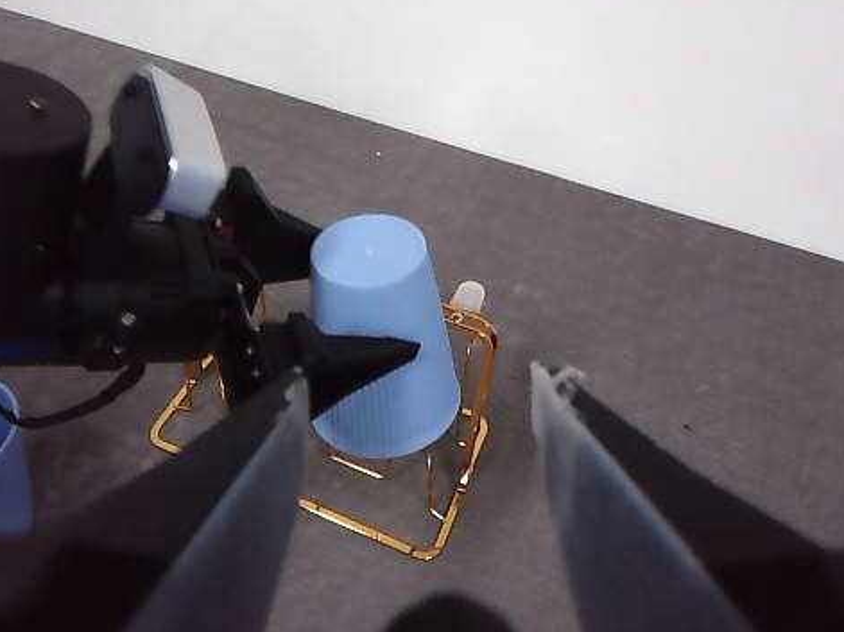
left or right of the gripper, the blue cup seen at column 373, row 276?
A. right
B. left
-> B. left
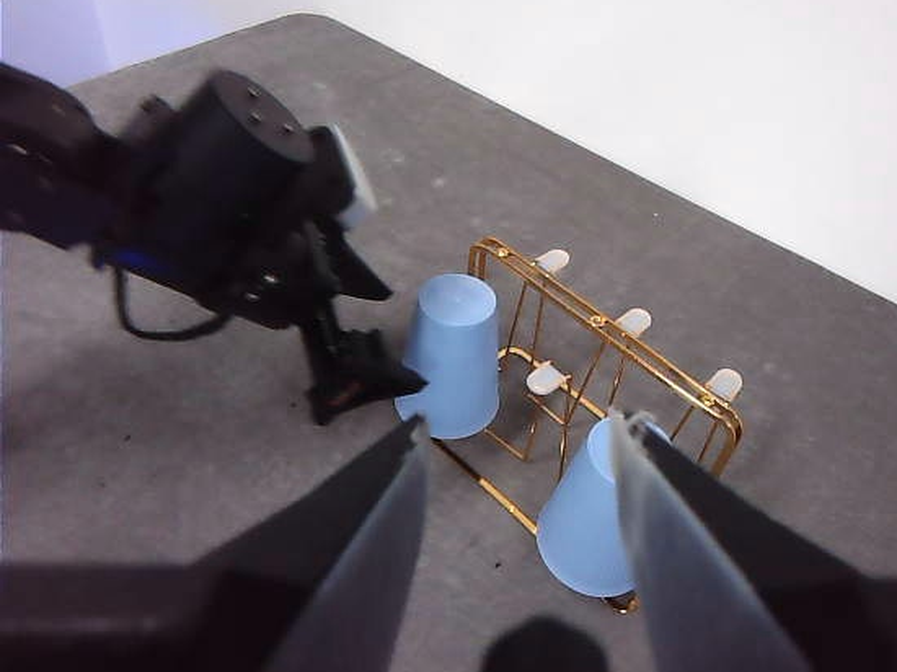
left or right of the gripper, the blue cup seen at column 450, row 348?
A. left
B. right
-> A. left
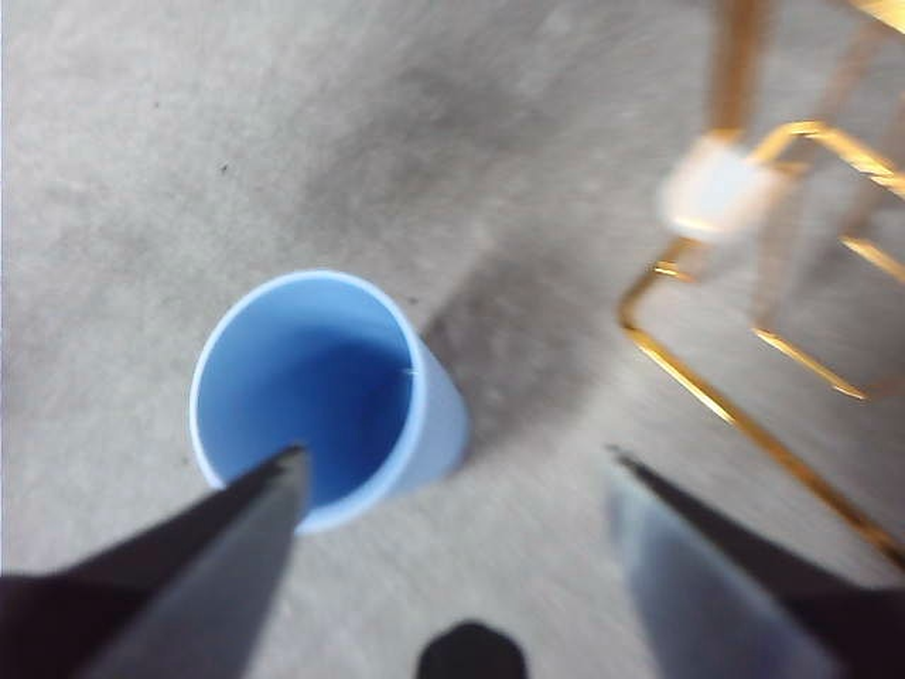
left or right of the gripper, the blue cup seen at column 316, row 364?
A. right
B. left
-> B. left
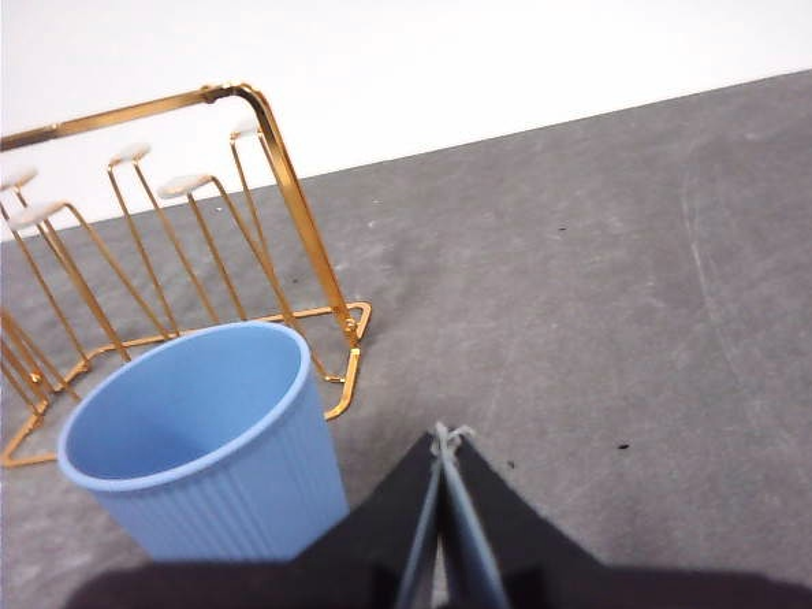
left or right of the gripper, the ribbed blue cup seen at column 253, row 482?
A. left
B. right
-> A. left
